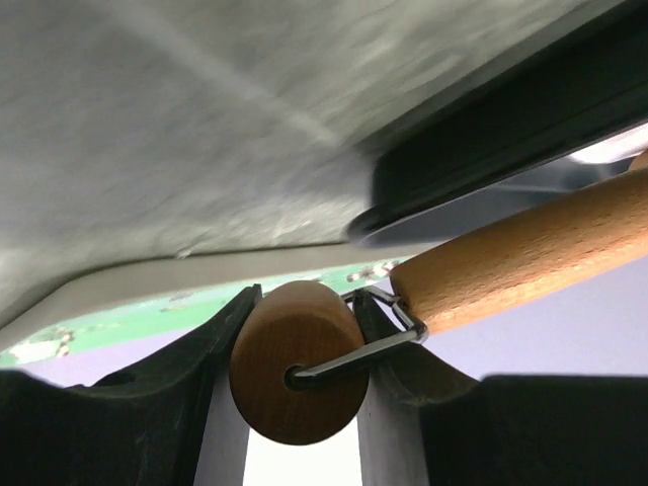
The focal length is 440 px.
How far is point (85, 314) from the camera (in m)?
0.185
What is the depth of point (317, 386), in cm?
9.5
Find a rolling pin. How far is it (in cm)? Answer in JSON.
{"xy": [524, 257], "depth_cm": 12.7}
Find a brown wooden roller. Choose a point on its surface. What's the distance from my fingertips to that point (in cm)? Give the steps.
Where the fingertips would meet: at (305, 296), depth ≈ 14.9 cm
Brown wooden roller: at (563, 242), depth ≈ 12.7 cm
Forward = object depth - fingertip depth = 12.7 - 14.9 = -2.2 cm
Right of the fingertips ≈ 7.6 cm
Down from the fingertips ≈ -1.8 cm
Straight-line distance = sqrt(forward^2 + right^2 + down^2) = sqrt((-2.2)^2 + 7.6^2 + (-1.8)^2) = 8.1 cm
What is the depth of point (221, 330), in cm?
10.1
